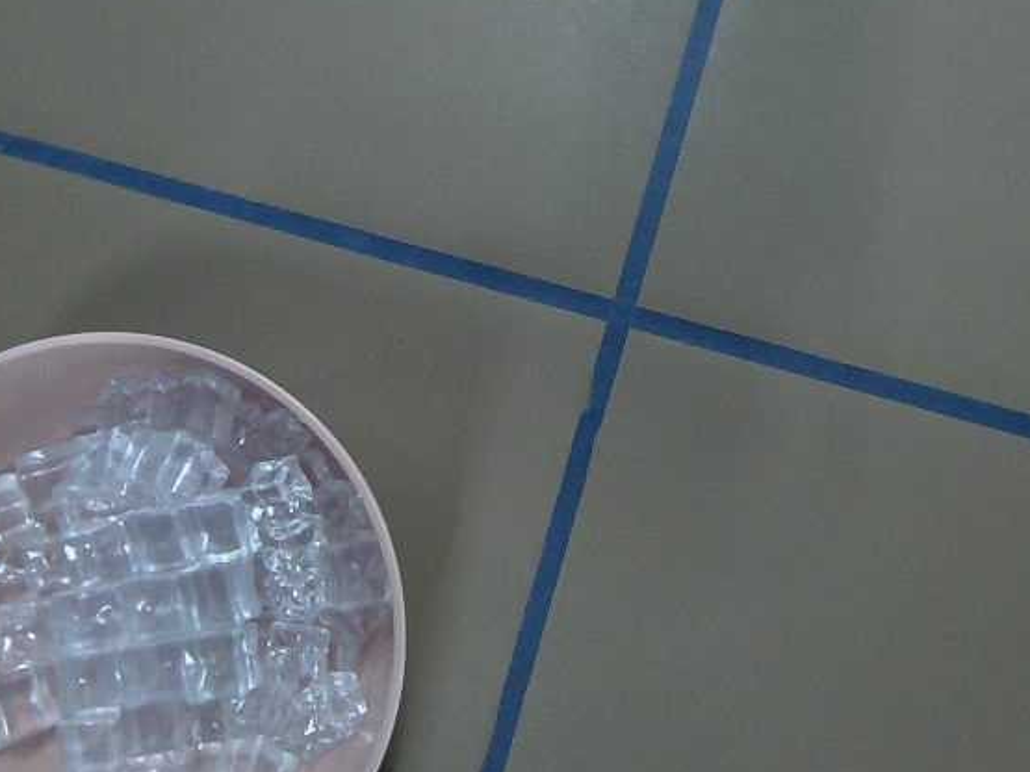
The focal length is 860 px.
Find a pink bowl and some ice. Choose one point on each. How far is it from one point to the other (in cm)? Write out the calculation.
Pink bowl: at (6, 405), depth ≈ 31.1 cm
Ice: at (15, 707), depth ≈ 33.2 cm
Gap in the image plane ≈ 11.9 cm
Depth gap = 33.2 - 31.1 = 2.1 cm
Distance = √(gap in the image plane² + depth gap²) = √(11.9² + 2.1²) = 12.1 cm
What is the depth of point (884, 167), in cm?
37.5
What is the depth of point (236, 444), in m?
0.325
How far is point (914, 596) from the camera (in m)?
0.368
